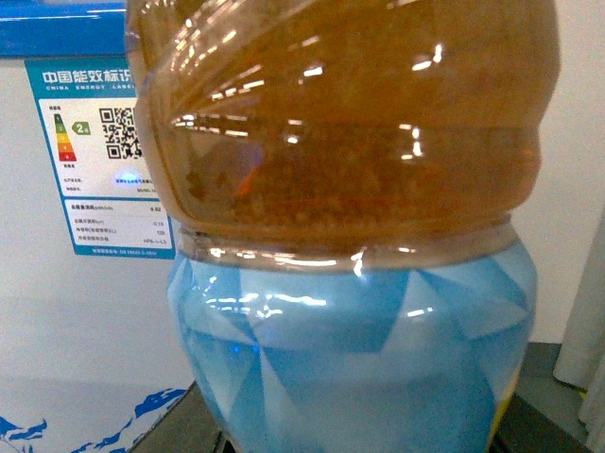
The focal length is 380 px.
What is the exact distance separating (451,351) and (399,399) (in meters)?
0.014

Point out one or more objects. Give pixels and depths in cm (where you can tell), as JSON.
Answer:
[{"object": "energy label", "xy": [98, 156], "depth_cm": 20.5}, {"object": "drink bottle", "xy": [339, 188]}]

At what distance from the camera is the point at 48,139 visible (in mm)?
203

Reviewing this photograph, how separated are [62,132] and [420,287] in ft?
0.659

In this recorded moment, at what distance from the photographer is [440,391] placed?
0.063m

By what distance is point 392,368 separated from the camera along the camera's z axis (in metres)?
0.065

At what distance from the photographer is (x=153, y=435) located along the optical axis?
6.3 centimetres

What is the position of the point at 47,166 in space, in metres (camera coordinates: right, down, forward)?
(-0.143, -0.036, 0.209)

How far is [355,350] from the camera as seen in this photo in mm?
71

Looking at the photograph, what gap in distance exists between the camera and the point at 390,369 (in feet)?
0.211

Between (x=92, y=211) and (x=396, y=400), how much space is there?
212mm

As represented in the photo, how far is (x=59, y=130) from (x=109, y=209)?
0.160 ft

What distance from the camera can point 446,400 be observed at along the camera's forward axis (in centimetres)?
6.3

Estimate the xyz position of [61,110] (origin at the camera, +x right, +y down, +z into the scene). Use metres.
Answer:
(-0.127, -0.064, 0.197)

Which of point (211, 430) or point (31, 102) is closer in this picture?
point (211, 430)

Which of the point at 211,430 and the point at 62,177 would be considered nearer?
the point at 211,430

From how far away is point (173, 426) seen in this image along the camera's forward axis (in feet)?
0.212

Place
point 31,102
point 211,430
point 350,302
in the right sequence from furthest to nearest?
point 31,102, point 350,302, point 211,430
